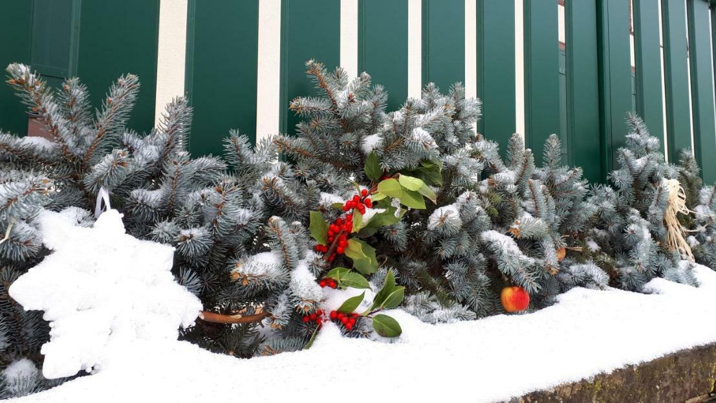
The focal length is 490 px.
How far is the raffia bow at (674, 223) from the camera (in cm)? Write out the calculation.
Edges: (675, 179), (682, 257)
Actual size ≈ 24.0 cm
Size in pixels = √((682 - 675)² + (257 - 179)²) = 78 px
Distance = focal length × actual size / size in pixels = 490 × 24.0 / 78 = 150.8 cm
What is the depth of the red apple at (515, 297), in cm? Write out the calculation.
Edges: (500, 299), (530, 299)
Actual size ≈ 6.5 cm
Size in pixels = 530 - 500 = 30 px
Distance = focal length × actual size / size in pixels = 490 × 6.5 / 30 = 106.2 cm
